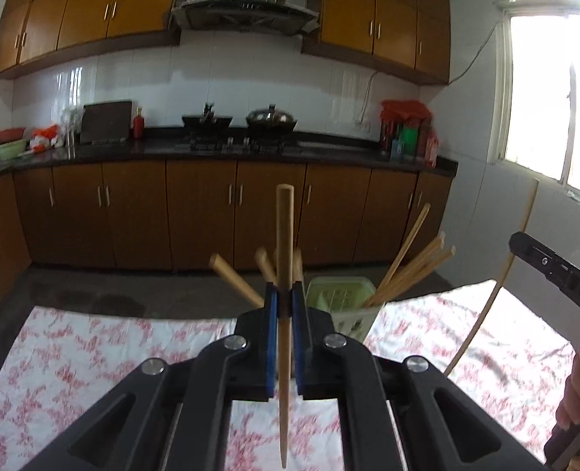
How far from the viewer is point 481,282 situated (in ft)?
4.89

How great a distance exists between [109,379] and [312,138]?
77.15 inches

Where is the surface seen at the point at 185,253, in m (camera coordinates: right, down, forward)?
(-0.621, 0.113, 1.493)

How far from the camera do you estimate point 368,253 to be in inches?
71.75

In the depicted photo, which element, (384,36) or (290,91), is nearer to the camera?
(384,36)

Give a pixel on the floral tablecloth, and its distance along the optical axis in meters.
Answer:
(82,359), 0.296 meters

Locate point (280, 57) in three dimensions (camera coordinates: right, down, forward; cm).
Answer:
(-6.4, -129.0, 162.1)

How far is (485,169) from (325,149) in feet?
3.80

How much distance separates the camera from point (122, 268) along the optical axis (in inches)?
56.42

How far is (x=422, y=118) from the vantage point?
1.82 m

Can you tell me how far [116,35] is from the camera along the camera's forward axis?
97.4cm

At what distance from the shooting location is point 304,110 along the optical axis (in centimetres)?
183.7

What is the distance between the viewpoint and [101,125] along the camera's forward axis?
1.43 m

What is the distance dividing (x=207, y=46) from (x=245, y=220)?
4.197 feet

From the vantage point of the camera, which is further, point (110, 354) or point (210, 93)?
point (210, 93)

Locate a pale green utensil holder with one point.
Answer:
(344,304)

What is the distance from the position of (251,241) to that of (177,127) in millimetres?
974

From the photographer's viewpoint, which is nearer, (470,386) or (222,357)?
(222,357)

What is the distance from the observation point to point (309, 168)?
1445mm

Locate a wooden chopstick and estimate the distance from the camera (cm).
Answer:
(284, 246), 10.5 cm
